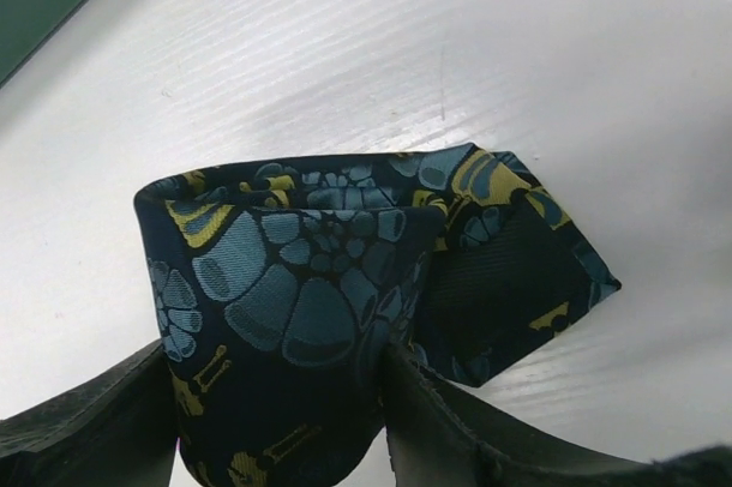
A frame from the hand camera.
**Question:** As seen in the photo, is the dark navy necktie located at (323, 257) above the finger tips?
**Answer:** Yes.

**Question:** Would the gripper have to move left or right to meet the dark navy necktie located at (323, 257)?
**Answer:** Going by the photo, right.

